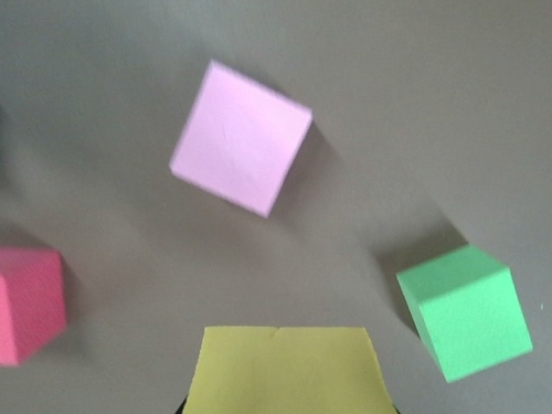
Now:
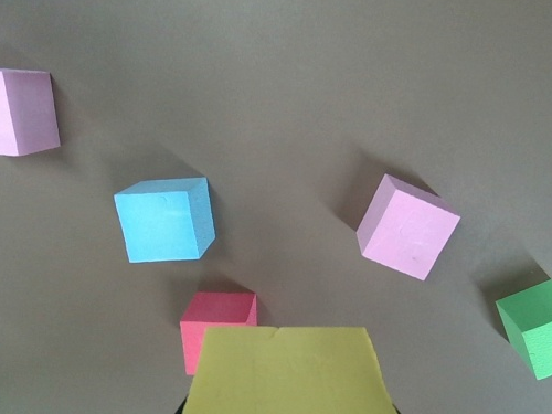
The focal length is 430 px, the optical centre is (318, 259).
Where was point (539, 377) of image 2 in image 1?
[449, 378]
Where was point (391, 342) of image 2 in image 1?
hidden
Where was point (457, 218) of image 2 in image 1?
[307, 117]
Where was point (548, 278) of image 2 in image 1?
[464, 242]
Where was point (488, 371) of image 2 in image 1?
[392, 378]
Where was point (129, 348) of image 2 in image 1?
out of view
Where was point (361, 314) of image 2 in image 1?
[210, 287]
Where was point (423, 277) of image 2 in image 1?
[264, 210]
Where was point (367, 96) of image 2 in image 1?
out of view
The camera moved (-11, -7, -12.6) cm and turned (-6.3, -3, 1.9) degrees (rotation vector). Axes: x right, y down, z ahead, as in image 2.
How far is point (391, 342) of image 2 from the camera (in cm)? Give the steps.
Match in image 1: hidden, so can't triangulate
Depth ≈ 46.6 cm
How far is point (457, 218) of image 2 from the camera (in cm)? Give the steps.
Match in image 1: (307, 117)
Lens distortion: small
Without the rotation = (307, 117) rotated by (6.3, 3, -1.9) degrees = (324, 62)
Disparity in y = 62 − 218 = -156 px
Pixels from centre = 62 − 259 = -197 px
Depth = (focal length × move down − pixels from centre × move ahead) ÷ disparity = (430 × (-7) − (-197) × (-12.6)) ÷ (-156) = (-3010 − 2482.2) ÷ (-156) = -5492.2 ÷ (-156) = 35.2 cm
